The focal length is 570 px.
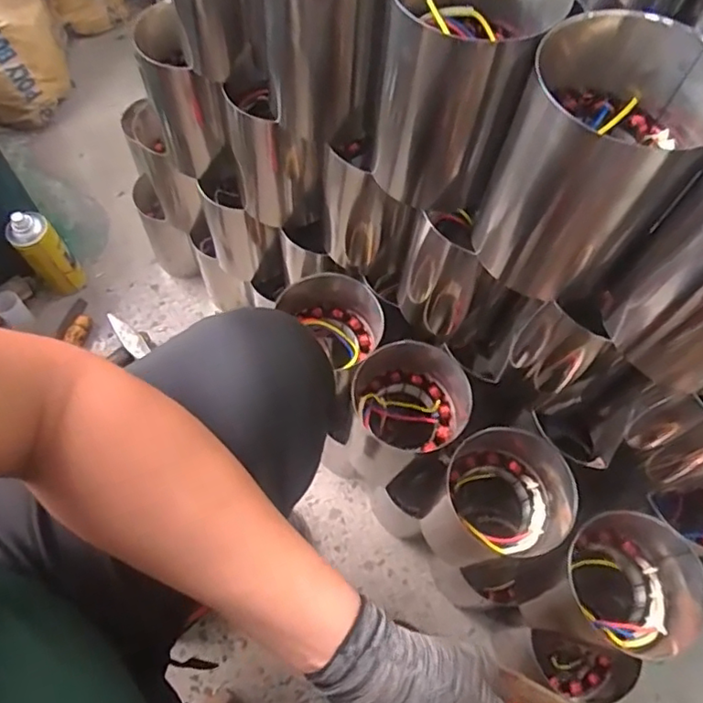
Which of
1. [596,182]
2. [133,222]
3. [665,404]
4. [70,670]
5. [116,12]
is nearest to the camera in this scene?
[70,670]

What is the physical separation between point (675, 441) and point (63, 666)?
1.624 feet

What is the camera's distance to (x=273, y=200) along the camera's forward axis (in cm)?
66.1

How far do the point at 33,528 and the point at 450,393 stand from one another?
445 mm

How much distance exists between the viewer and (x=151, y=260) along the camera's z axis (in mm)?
994

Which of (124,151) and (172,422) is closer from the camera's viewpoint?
(172,422)

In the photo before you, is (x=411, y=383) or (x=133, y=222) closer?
(x=411, y=383)

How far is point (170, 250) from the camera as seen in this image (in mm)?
975

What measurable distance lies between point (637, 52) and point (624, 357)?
238mm

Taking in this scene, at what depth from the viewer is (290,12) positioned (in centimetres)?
47.8

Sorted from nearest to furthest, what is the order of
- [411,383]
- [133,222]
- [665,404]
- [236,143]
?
[665,404], [236,143], [411,383], [133,222]

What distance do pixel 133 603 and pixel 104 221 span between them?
0.814m

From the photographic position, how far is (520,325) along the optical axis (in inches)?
22.49

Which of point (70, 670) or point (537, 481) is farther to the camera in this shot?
point (537, 481)

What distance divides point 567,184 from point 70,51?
48.05 inches

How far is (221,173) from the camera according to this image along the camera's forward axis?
75.0cm

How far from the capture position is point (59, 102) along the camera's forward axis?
1.110 meters

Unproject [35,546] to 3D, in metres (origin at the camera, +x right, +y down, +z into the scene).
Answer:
(-0.230, 0.142, 0.404)

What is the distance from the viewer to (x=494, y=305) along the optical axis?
0.590m

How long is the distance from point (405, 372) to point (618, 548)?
28.8 centimetres

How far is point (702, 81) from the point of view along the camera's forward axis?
387 mm

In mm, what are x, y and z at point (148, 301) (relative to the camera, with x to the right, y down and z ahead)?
(-356, -88, 982)

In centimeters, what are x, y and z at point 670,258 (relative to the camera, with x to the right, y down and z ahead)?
(21.5, -6.3, 39.9)
